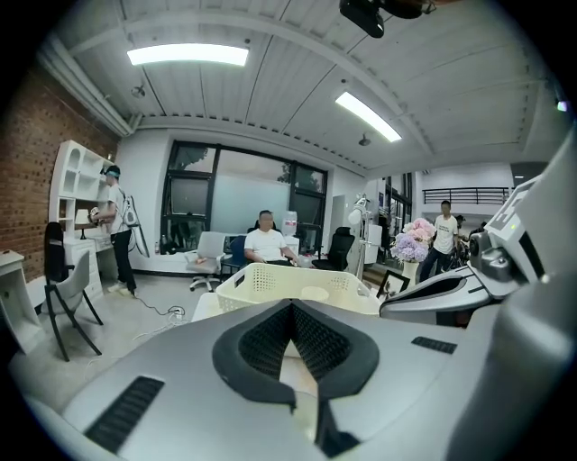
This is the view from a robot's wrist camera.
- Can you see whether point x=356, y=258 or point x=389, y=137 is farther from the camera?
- point x=356, y=258
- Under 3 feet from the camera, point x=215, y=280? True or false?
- false
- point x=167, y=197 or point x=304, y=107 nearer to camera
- point x=304, y=107
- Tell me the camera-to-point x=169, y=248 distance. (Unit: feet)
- 6.9 feet
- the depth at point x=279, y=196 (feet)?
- 9.6 feet
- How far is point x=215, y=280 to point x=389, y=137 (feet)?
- 11.3 feet
